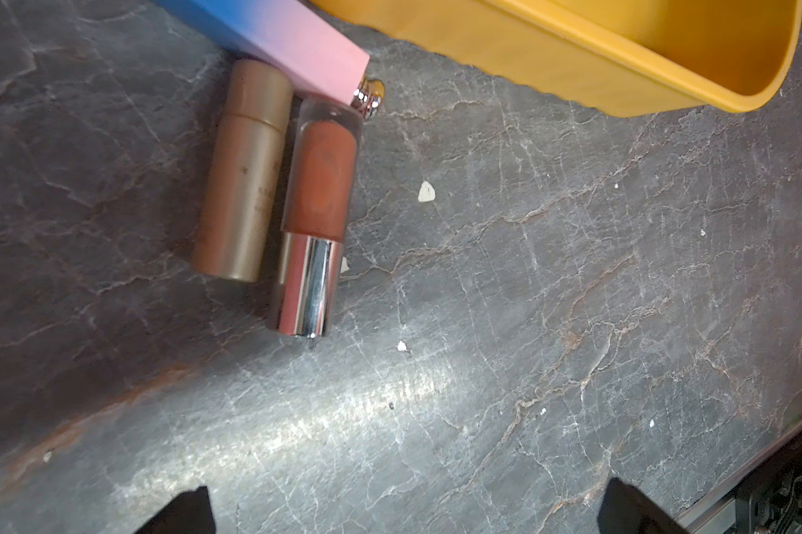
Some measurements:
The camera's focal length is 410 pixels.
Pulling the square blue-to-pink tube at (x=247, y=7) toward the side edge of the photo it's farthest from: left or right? Right.
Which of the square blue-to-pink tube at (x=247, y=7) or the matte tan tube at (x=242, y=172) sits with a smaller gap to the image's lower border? The matte tan tube.
